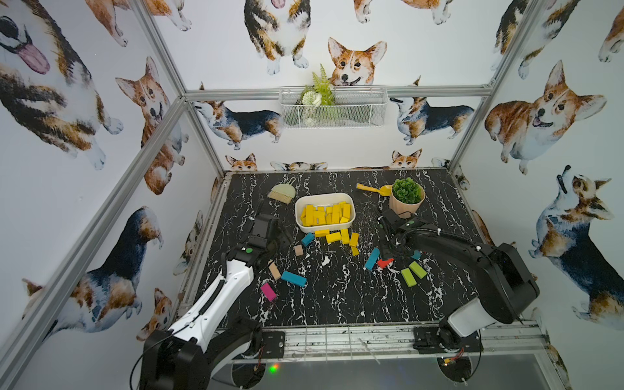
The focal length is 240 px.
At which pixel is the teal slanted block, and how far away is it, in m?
(372, 257), 0.938 m
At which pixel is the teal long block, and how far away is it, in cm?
(295, 279), 87.9 cm
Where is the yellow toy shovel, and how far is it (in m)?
(384, 191), 1.158 m
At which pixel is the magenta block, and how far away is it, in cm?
(266, 289), 86.2 cm
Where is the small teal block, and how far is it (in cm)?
(308, 238), 97.6 cm
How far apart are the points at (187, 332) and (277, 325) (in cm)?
42.9
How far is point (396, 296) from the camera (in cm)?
84.9
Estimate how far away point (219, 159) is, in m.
1.205
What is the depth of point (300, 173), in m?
1.241
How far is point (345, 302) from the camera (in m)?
0.837
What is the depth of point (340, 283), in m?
0.879
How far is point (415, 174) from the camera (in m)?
1.227
